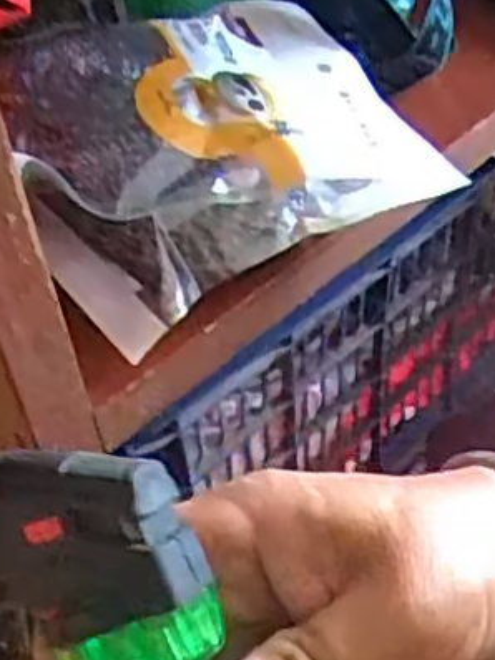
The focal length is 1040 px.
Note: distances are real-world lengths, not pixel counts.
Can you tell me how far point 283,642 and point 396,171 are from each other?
10.47 inches

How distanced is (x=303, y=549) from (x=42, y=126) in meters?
0.25

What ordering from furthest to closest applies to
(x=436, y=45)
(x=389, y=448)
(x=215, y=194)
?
(x=389, y=448), (x=436, y=45), (x=215, y=194)

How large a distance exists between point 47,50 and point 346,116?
12.8 centimetres

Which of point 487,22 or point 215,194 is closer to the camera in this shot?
point 215,194

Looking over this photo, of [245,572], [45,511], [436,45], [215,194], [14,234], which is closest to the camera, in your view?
[45,511]

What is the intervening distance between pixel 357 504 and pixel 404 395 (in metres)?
0.63

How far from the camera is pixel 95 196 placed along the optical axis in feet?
1.37

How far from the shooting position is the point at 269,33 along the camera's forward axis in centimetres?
48.7

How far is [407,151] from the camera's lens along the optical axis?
45.6 centimetres

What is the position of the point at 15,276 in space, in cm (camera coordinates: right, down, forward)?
(-7.4, -1.6, 33.8)

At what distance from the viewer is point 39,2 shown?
1.529 feet

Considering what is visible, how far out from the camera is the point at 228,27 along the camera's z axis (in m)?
0.47

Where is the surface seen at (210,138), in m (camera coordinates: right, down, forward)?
(-0.014, -0.073, 0.414)

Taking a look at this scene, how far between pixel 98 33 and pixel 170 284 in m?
0.12

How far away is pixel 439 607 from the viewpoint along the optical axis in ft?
0.70

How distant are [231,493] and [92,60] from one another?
268mm

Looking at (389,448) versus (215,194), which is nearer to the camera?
(215,194)

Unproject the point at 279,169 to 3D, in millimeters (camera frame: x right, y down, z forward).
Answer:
(13, -62, 417)

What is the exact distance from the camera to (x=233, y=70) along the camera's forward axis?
17.34 inches

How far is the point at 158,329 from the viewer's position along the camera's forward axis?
1.340 ft

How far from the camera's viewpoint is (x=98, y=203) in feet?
1.38

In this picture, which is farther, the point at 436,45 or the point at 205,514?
the point at 436,45
